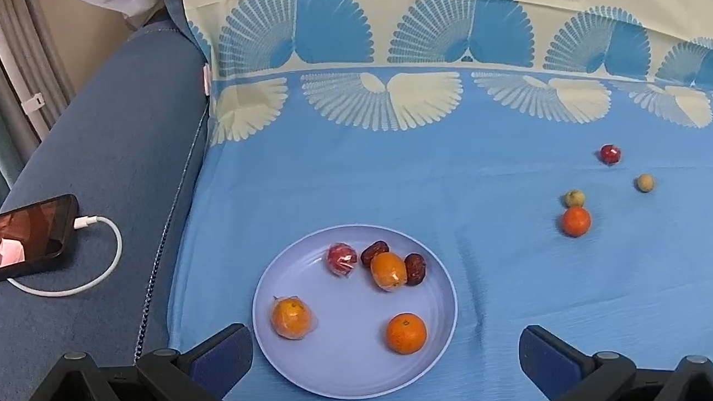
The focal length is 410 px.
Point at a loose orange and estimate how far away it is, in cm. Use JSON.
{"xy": [576, 222], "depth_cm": 46.9}
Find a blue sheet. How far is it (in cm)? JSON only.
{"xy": [649, 291], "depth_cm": 41.9}
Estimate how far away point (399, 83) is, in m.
0.688
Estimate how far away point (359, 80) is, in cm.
68.5
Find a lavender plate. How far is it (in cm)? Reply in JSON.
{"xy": [291, 374], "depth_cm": 35.0}
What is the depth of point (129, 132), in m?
0.410
